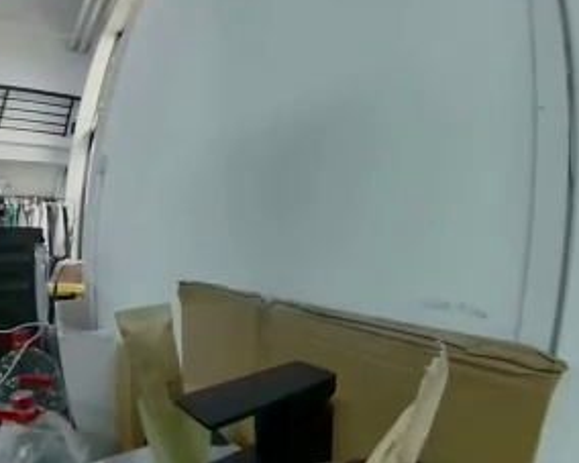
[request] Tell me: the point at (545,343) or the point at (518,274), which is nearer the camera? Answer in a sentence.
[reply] I'd say the point at (545,343).
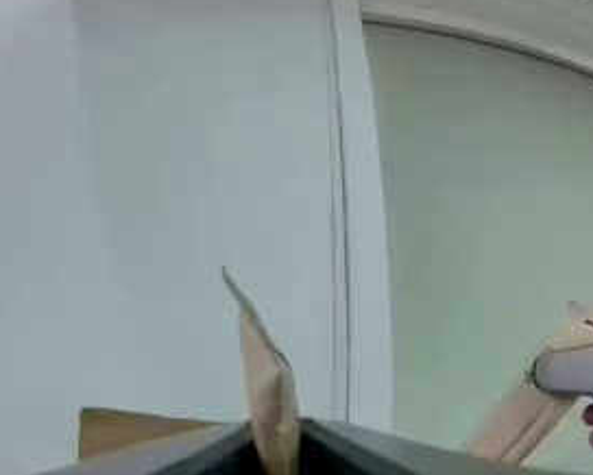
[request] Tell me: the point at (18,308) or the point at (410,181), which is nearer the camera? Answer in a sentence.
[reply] I'd say the point at (18,308).
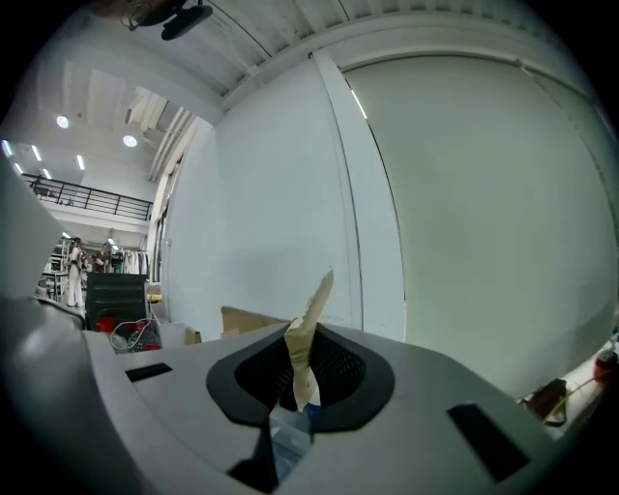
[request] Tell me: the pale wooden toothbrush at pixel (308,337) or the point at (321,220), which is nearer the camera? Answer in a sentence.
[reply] I'd say the pale wooden toothbrush at pixel (308,337).
